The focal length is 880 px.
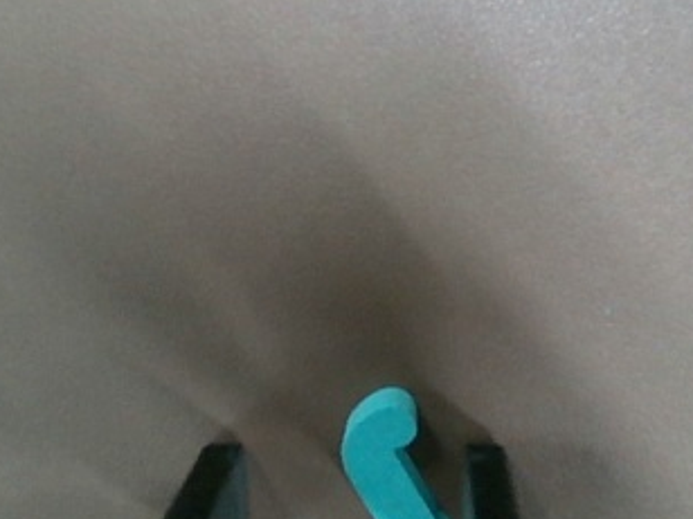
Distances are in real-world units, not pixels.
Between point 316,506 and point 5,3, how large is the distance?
10.3 centimetres

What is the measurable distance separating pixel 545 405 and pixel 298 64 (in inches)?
2.91

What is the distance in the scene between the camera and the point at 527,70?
14.1 cm

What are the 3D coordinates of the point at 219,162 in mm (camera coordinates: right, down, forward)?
(-21, -17, 148)

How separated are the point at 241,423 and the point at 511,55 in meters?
0.080

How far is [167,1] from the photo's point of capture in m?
0.141

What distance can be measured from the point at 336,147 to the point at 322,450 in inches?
2.17

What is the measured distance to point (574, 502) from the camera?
16.1cm

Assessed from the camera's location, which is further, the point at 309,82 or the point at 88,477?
the point at 88,477

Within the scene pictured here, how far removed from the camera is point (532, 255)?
0.490 ft

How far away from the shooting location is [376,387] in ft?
0.517

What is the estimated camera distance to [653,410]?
0.156 meters

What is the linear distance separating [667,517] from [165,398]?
0.093 m

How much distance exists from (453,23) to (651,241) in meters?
0.051

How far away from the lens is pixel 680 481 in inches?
6.27

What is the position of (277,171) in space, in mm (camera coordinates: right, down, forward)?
(-11, -15, 148)

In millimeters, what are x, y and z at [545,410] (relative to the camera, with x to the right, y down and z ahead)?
(36, 27, 157)

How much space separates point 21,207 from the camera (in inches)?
5.97

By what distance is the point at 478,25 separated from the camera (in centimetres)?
14.0
